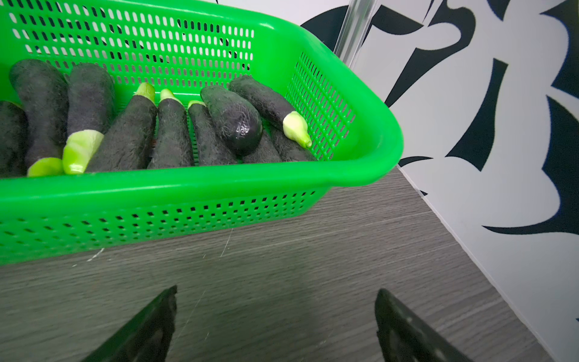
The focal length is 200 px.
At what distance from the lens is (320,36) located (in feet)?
1.323

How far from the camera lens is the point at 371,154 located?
12.2 centimetres

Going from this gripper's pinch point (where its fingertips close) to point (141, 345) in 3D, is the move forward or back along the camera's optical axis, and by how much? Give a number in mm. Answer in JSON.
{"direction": "back", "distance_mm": 35}

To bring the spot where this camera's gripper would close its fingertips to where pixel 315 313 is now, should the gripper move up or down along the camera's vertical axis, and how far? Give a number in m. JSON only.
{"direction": "down", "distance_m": 0.037}

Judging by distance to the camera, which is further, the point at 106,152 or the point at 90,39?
the point at 90,39

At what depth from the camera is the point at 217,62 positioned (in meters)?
0.259

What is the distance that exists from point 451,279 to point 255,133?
0.214m

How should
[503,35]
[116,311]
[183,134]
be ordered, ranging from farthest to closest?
[503,35], [183,134], [116,311]

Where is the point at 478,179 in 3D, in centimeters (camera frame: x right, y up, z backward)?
(25.1, 0.4, -25.4)

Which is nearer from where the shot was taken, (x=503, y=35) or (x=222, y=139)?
(x=222, y=139)

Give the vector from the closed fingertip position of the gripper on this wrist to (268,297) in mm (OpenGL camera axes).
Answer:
(-8, -27, -52)

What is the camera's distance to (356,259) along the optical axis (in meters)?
0.178

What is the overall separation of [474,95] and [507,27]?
2.50 inches

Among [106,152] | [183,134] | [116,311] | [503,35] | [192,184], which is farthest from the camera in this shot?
[503,35]

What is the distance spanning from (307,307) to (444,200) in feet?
0.861

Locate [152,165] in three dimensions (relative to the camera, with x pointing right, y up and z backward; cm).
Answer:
(-9.3, 1.2, -15.0)

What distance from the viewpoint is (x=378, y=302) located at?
93 millimetres

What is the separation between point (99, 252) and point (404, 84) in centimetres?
42.7

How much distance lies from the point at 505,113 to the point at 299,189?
0.280 metres

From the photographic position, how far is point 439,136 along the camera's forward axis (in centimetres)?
28.7

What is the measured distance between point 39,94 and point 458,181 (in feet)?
1.517

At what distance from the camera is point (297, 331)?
137 millimetres

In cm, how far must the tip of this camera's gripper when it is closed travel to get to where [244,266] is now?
6.8

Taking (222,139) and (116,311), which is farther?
(222,139)

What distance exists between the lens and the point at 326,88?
19.5 centimetres

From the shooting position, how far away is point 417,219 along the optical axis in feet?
0.732

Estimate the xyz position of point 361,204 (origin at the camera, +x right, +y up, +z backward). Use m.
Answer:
(0.090, -0.023, -0.220)
